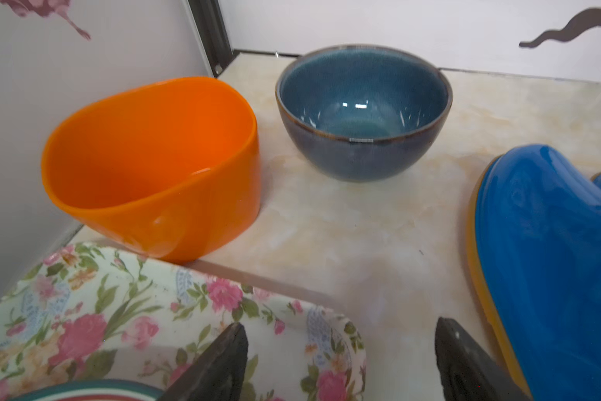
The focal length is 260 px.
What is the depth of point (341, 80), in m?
0.261
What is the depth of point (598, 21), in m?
0.347
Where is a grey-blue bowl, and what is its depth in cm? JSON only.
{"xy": [364, 100], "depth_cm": 26.9}
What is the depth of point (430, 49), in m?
0.396
